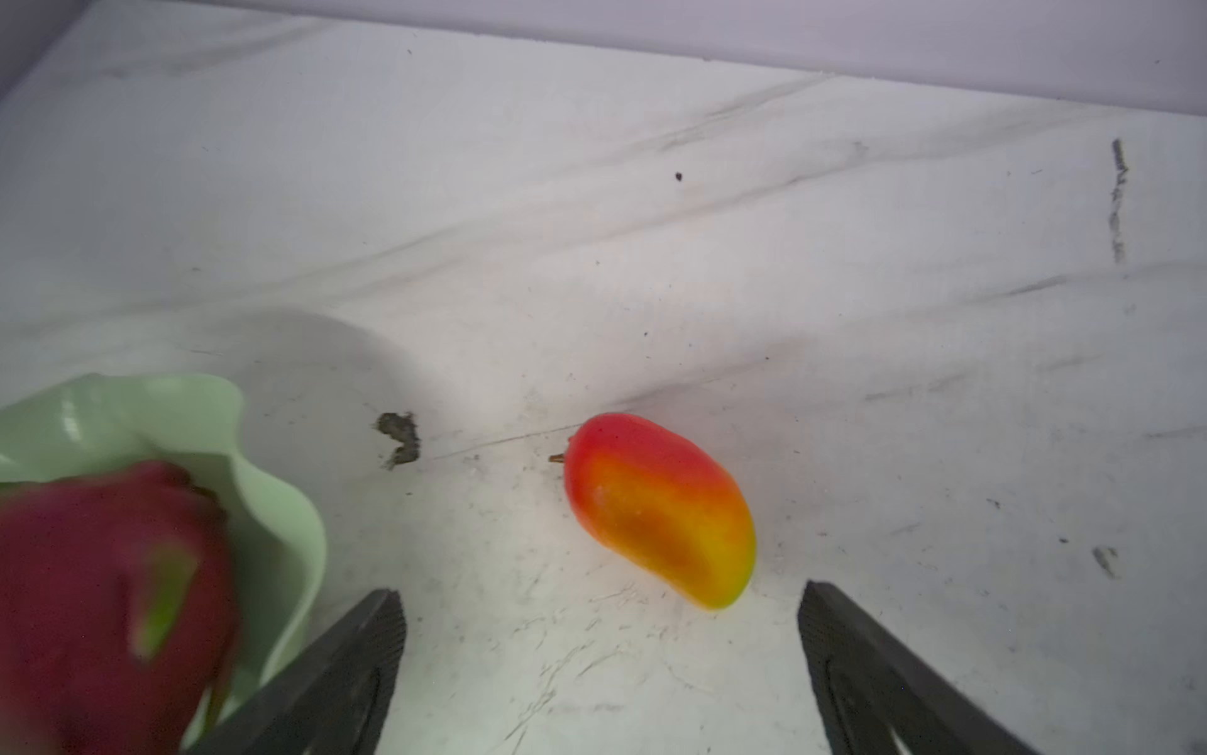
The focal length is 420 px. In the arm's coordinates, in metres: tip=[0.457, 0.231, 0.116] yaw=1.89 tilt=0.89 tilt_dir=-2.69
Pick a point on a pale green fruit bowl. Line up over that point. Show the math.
Pale green fruit bowl: pixel (98, 423)
Going straight down, the gripper lands at: (626, 586)
Gap right in the picture ≈ -0.219 m
Gap up in the picture ≈ 0.061 m
Picture right, in the arm's axes = (cos(yaw), sin(yaw)) = (cos(1.89), sin(1.89)) = (-0.314, 0.949)
Picture up, in the arm's axes = (-sin(yaw), cos(yaw)) = (-0.949, -0.314)
Move = gap right × picture right + gap up × picture up = -0.219 × (-0.314, 0.949) + 0.061 × (-0.949, -0.314) = (0.011, -0.227) m
Target = tip + move = (0.457, 0.231) + (0.011, -0.227) = (0.468, 0.004) m
Length of the move = √(0.011² + (-0.227)²) = 0.227 m
Already lined up (within 0.02 m)? 0.227 ≥ 0.02, so no
